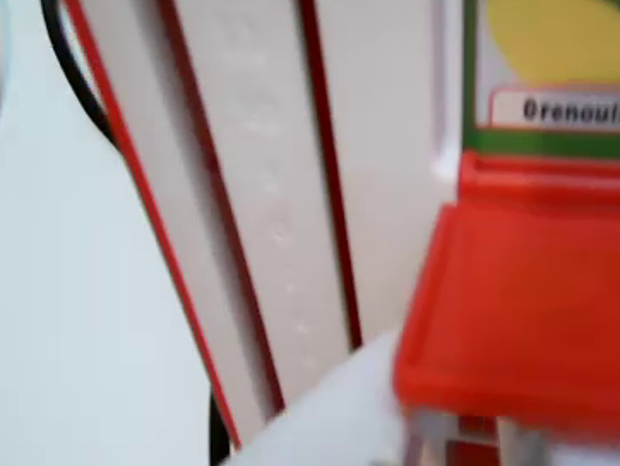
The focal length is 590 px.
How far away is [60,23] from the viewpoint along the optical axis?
201mm

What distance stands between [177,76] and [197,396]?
4.12 inches

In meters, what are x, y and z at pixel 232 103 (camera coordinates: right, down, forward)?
(-0.009, -0.015, 0.071)

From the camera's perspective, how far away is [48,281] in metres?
0.181

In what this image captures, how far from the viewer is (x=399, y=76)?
2.39 inches

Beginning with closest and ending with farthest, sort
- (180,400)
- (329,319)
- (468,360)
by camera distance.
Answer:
(468,360) < (329,319) < (180,400)

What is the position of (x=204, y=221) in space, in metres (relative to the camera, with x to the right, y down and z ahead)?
(-0.014, -0.001, 0.082)

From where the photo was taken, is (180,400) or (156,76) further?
(180,400)

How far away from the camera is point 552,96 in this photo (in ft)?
0.203

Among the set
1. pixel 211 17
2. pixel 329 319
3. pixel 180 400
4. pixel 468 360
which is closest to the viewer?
pixel 468 360

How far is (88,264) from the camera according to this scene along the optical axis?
17.8 cm

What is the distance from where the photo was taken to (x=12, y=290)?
18.5 centimetres

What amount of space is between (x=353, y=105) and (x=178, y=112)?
2.2 centimetres

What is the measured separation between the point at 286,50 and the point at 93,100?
0.457 ft

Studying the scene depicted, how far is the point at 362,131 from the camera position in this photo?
66 millimetres

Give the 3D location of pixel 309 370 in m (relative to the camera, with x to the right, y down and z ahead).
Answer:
(0.000, 0.022, 0.095)

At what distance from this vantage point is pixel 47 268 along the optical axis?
0.600ft

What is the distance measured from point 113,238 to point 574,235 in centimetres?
14.4

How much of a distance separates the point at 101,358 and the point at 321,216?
11.5 centimetres

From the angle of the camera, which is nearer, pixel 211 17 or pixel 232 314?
pixel 211 17

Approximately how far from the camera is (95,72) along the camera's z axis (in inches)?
2.87

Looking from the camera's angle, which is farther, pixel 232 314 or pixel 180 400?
pixel 180 400
